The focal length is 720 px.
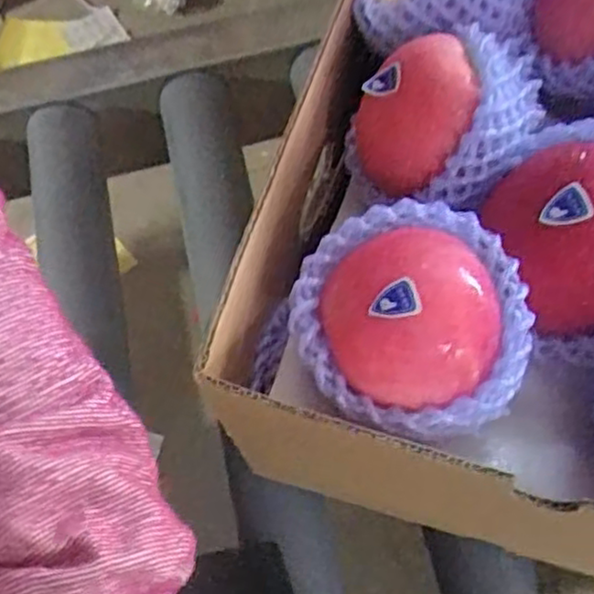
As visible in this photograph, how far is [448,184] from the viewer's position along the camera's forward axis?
1.104 ft

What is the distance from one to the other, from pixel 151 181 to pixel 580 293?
867mm

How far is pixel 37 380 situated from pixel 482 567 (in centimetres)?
29.9

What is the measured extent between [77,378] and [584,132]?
9.16 inches

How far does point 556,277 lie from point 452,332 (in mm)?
59

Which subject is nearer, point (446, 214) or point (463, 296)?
point (463, 296)

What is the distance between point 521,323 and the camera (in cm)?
28.5

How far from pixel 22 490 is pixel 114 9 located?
1.409m

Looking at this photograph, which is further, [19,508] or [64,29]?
[64,29]

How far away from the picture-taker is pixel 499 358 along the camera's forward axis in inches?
11.12

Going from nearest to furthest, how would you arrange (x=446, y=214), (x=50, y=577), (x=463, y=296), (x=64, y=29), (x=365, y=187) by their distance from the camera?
(x=50, y=577), (x=463, y=296), (x=446, y=214), (x=365, y=187), (x=64, y=29)

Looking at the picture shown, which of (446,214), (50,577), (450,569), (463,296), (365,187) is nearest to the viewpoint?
(50,577)

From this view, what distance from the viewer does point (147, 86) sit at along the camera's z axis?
0.640 metres

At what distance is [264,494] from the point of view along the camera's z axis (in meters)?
0.451

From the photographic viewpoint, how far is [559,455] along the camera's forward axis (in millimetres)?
312

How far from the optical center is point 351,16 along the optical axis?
40.4 centimetres

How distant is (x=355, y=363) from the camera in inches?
11.52

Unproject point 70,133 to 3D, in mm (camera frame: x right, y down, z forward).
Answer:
(-197, -142, 633)

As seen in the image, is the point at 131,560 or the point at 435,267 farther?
the point at 435,267

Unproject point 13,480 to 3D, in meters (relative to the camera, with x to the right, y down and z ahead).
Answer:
(-0.086, 0.056, 0.219)

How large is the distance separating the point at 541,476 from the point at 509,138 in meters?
0.149

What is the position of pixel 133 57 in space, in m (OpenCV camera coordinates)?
(-0.144, -0.211, 0.644)

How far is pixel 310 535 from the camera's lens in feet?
1.475
